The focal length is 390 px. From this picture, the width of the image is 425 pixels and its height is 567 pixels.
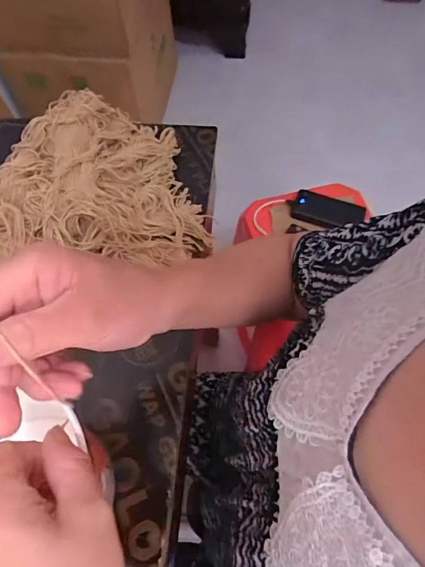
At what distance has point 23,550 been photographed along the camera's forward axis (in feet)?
0.52

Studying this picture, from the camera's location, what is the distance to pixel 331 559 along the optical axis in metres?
0.21

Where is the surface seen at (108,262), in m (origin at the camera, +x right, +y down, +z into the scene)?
(-0.060, -0.012, 0.223)

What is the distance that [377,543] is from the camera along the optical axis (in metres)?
0.19

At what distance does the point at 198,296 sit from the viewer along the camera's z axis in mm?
289

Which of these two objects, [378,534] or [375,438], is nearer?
[378,534]

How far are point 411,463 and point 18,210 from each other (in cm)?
41.1

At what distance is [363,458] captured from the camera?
212 mm

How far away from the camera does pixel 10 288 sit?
0.656 feet

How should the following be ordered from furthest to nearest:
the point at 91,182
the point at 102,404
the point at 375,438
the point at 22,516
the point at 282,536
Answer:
the point at 91,182, the point at 102,404, the point at 282,536, the point at 375,438, the point at 22,516

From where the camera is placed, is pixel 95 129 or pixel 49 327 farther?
pixel 95 129

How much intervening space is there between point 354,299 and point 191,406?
0.38 meters

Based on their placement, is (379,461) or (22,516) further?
(379,461)

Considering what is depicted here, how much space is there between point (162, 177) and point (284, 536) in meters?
0.39

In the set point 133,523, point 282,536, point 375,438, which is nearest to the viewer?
point 375,438

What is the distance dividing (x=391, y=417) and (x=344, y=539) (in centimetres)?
6.8

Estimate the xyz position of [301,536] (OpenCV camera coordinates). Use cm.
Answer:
(5.2, 14.8, 22.7)

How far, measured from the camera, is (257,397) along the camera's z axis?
1.037 feet

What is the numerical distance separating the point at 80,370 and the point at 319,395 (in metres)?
0.16

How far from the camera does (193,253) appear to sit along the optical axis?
451 millimetres

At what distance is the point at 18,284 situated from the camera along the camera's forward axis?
0.20m

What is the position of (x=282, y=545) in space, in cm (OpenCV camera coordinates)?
(4.3, 16.1, 23.8)

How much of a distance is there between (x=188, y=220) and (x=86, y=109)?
0.590ft
